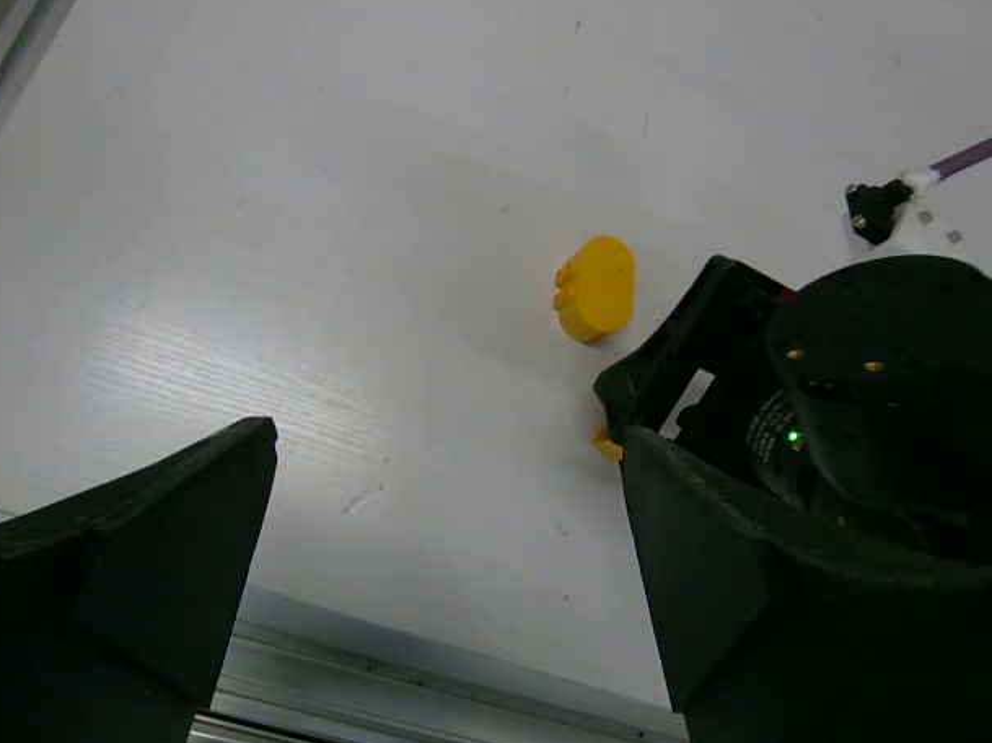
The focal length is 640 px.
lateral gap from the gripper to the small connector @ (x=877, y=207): 6.9 inches right
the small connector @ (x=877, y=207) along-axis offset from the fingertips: 5.5 inches
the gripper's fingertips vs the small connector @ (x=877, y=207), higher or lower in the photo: lower
